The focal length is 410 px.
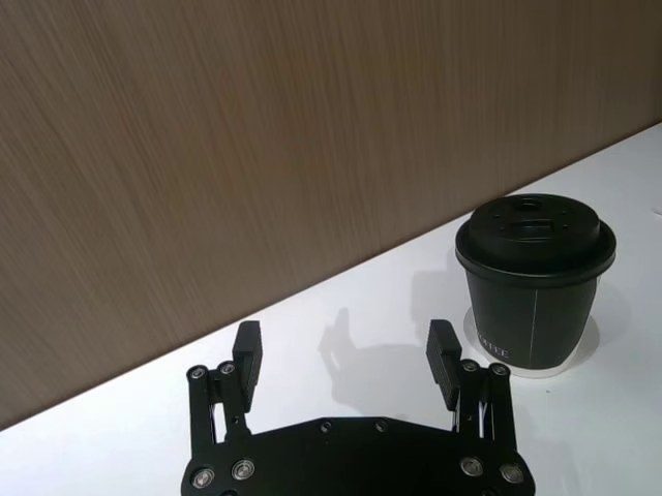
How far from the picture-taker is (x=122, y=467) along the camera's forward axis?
0.280 meters

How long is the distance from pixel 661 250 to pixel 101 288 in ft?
1.582

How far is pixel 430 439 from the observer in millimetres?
116

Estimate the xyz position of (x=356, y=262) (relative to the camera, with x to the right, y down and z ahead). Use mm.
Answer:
(28, 14, 441)

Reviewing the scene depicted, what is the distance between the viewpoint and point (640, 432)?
0.748ft

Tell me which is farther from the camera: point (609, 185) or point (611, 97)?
point (611, 97)

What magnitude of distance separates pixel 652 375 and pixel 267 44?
355mm

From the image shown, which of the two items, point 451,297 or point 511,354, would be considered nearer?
point 511,354

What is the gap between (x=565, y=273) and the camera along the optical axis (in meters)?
0.217

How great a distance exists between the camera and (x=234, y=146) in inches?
13.22

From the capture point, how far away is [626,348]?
0.276 m

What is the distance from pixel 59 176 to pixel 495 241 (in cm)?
29.8

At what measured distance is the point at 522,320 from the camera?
244mm

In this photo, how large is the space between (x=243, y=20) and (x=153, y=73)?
78 millimetres

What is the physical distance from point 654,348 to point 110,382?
42.7 cm

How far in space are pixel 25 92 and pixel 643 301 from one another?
1.523 feet

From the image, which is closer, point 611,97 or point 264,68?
point 264,68

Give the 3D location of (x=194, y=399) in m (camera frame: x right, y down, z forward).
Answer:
(-0.049, 0.055, 0.148)

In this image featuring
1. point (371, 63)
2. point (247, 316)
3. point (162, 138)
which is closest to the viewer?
point (162, 138)

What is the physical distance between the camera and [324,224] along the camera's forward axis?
15.96 inches

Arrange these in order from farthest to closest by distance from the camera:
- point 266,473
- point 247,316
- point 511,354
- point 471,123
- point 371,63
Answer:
point 471,123 > point 247,316 > point 371,63 > point 511,354 > point 266,473

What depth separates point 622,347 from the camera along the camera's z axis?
0.278 meters

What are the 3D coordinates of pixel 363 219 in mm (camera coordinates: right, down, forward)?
(35, -32, 424)
